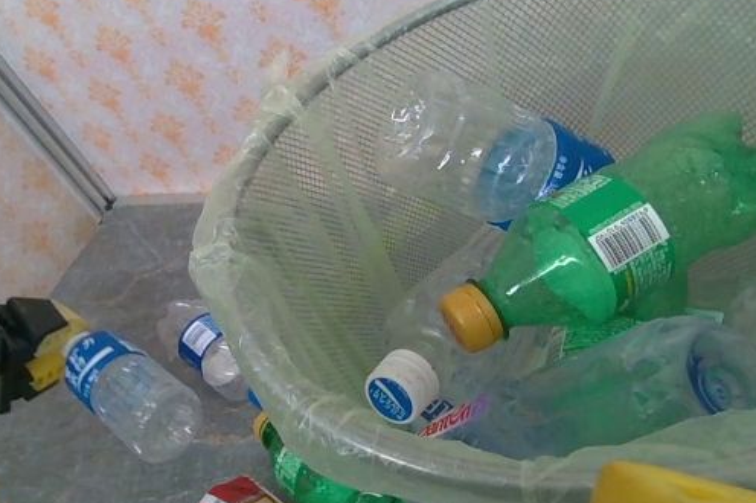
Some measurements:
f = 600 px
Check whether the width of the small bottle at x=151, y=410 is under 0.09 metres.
Yes

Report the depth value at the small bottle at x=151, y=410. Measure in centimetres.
47.8

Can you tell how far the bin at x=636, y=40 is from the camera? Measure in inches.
11.3

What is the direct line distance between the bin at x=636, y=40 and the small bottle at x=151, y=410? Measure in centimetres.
40.7

